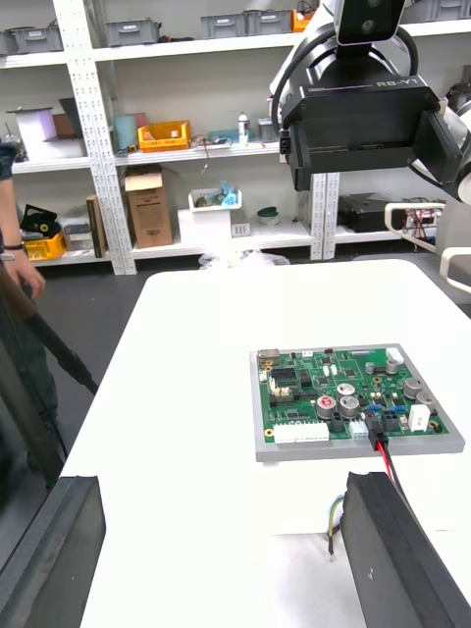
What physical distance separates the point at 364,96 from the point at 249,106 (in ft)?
8.009

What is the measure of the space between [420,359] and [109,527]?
22.82 inches

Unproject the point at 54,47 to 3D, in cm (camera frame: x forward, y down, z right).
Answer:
(202.8, -141.5, -94.7)

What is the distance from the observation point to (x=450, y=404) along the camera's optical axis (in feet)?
1.979

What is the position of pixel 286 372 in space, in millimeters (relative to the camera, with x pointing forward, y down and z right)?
(454, 71, 63)

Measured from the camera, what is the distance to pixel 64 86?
7.574 feet

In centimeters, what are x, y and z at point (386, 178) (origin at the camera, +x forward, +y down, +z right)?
(275.0, -96.8, 110.5)

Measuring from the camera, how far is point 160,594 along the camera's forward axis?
39.7 centimetres

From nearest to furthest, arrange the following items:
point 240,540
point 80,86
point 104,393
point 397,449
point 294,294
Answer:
point 397,449, point 240,540, point 104,393, point 294,294, point 80,86

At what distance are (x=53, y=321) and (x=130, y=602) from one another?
1.987 metres

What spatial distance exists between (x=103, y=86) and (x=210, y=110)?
25.76 inches

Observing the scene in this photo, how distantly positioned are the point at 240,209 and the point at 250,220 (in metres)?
0.111

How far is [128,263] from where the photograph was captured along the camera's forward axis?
8.566 feet

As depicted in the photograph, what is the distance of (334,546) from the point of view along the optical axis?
428 mm

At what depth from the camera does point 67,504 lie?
87mm

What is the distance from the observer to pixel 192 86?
2392 millimetres

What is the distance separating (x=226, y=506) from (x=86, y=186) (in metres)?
2.588

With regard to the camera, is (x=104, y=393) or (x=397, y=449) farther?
(x=104, y=393)

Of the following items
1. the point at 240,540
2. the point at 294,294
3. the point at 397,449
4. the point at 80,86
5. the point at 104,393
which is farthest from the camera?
the point at 80,86

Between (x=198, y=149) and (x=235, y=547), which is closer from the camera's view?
(x=235, y=547)

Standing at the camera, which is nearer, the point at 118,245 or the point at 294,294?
the point at 294,294

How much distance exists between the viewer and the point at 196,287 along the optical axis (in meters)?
1.018

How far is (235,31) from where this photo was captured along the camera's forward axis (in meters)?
1.995
